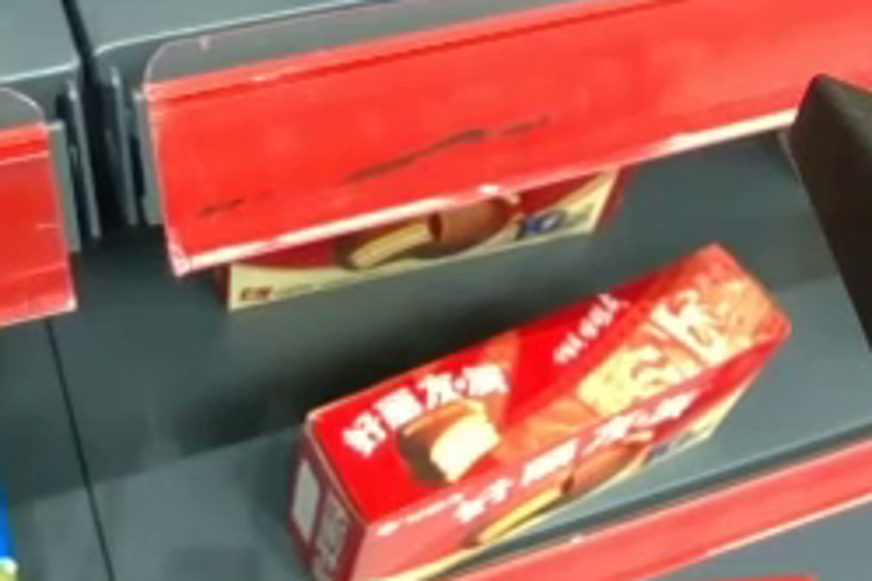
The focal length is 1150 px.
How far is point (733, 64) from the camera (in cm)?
25.3
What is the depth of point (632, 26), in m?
0.239
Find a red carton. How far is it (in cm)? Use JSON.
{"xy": [446, 456], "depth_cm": 47.7}
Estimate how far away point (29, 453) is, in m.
0.578
